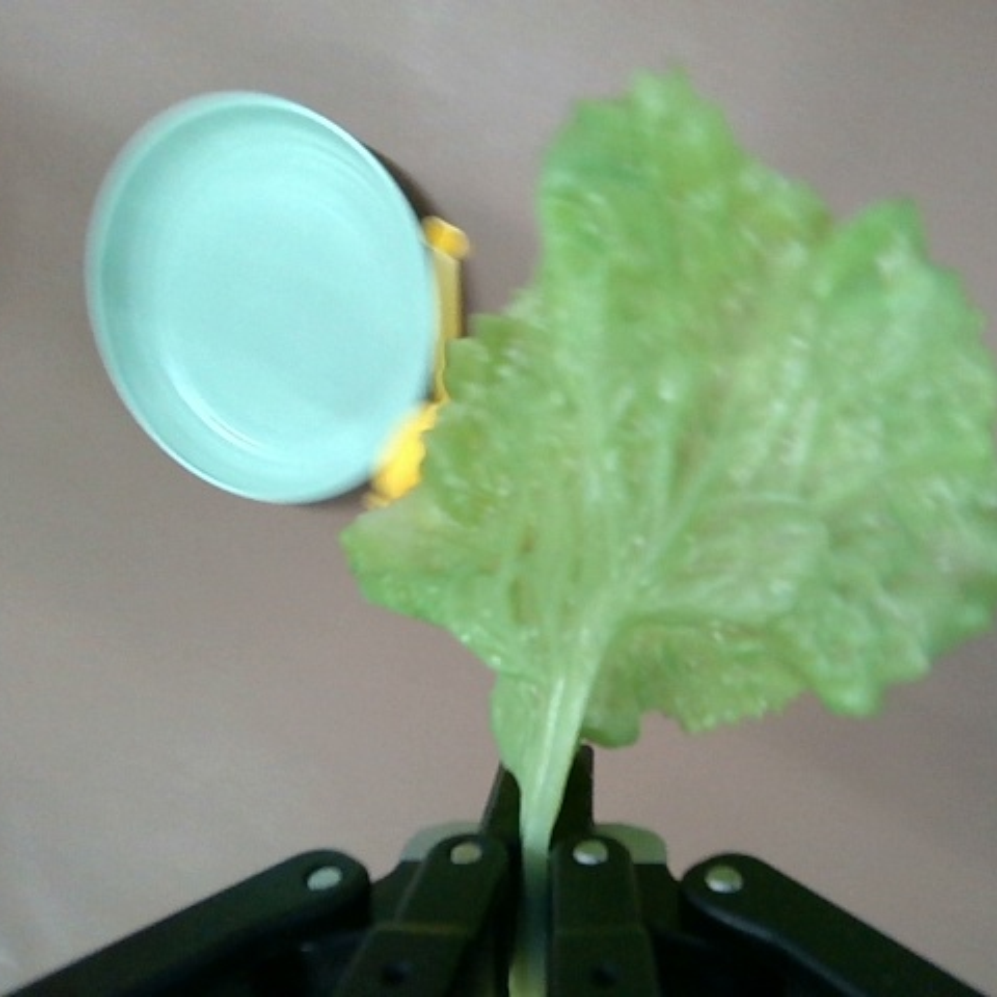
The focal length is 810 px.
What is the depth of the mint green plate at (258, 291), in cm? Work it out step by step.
Real size: about 19.8 cm
Edge pixels: (210, 482), (327, 121)
Size in pixels = sqrt((327 - 210)^2 + (482 - 121)^2) = 379 px
Distance from the camera = focal length * real size / size in pixels = 810 * 19.8 / 379 = 42.3 cm
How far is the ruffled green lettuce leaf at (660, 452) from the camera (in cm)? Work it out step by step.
Real size: about 11.3 cm
Edge pixels: (412, 616), (939, 269)
Size in pixels = sqrt((939 - 412)^2 + (616 - 269)^2) = 631 px
Distance from the camera = focal length * real size / size in pixels = 810 * 11.3 / 631 = 14.5 cm
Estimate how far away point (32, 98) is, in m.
0.434
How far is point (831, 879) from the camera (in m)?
0.430
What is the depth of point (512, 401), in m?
0.144
